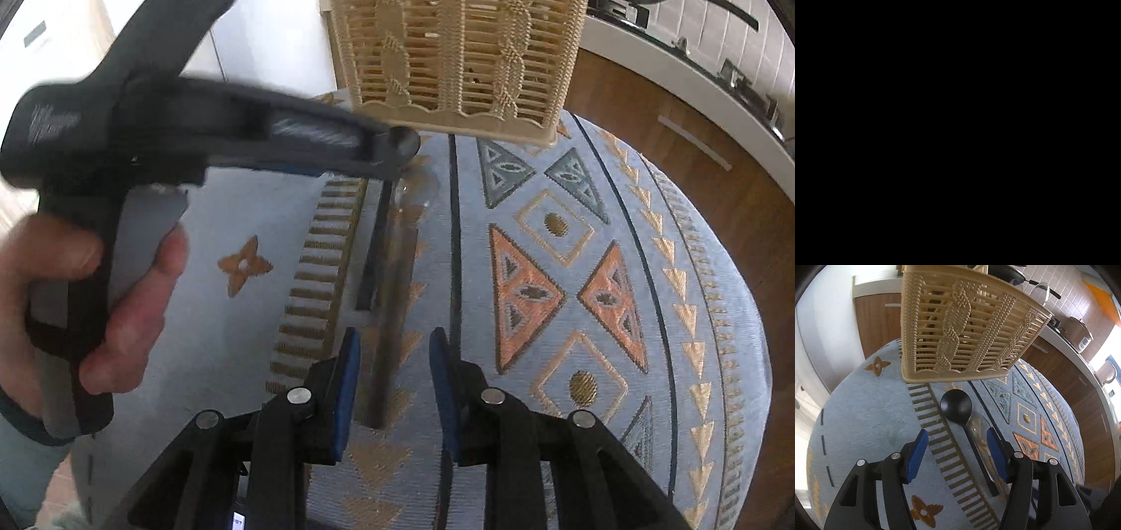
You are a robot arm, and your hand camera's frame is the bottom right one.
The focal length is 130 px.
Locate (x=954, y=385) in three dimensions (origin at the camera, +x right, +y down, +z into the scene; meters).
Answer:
(-0.006, -0.021, 0.176)

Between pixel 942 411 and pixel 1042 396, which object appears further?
pixel 1042 396

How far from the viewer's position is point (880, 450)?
0.354 ft

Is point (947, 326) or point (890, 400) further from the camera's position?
point (890, 400)

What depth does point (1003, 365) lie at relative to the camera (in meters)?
0.19

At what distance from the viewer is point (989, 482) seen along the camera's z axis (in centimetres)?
12.0

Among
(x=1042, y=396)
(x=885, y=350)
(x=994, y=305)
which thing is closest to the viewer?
(x=994, y=305)

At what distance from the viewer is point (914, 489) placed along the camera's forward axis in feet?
0.32

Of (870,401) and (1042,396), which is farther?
(1042,396)

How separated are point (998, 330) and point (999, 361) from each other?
0.196 ft

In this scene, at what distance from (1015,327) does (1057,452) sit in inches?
8.89

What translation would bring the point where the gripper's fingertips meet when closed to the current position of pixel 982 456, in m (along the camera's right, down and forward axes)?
(0.029, 0.031, 0.004)

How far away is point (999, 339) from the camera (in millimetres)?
128

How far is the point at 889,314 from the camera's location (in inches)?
11.67

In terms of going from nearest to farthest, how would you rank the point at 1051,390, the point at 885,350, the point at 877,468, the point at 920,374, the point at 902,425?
the point at 877,468 → the point at 902,425 → the point at 920,374 → the point at 885,350 → the point at 1051,390

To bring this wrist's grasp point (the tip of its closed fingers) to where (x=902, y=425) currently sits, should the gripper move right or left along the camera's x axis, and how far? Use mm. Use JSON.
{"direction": "left", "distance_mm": 62}

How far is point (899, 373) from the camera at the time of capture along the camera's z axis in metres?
0.16

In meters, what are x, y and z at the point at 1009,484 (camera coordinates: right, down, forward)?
(0.066, 0.107, 0.122)

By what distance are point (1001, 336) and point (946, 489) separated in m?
0.18

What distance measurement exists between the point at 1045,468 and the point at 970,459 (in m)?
0.09

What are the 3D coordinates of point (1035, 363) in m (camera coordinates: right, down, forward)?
(0.335, -0.160, 0.454)

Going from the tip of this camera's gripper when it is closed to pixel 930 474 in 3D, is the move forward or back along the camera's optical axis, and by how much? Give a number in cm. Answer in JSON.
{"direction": "back", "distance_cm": 1.9}

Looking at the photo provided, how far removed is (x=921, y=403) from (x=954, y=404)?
41 mm

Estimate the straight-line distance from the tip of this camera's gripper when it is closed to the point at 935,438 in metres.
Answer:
0.03

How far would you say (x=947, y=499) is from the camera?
0.331ft

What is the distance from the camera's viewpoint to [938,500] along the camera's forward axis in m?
0.10
